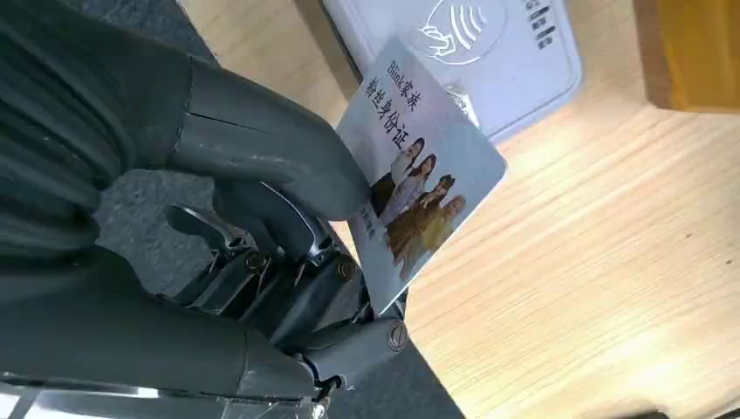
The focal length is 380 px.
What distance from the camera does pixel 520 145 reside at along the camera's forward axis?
0.714 ft

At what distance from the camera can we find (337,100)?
0.692 ft

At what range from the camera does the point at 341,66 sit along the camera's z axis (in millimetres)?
204

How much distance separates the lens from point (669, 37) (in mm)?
194

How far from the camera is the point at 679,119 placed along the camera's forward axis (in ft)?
0.735

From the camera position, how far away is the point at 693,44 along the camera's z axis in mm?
184

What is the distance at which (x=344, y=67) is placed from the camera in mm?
204

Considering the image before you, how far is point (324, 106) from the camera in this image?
0.211m
